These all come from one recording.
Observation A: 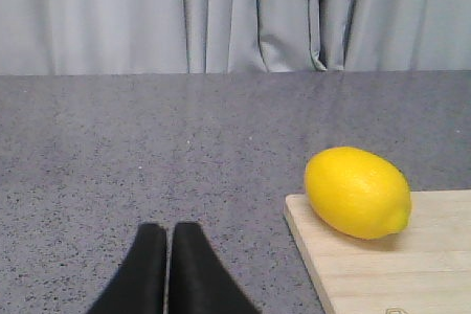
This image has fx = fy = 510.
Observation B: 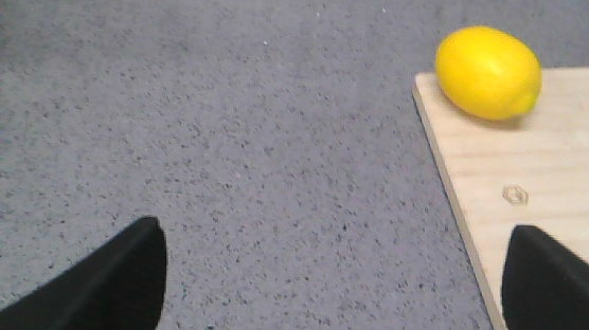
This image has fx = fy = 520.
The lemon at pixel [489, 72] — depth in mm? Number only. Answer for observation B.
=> 380
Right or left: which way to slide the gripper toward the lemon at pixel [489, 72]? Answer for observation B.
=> right
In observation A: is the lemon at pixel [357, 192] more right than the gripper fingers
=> Yes.
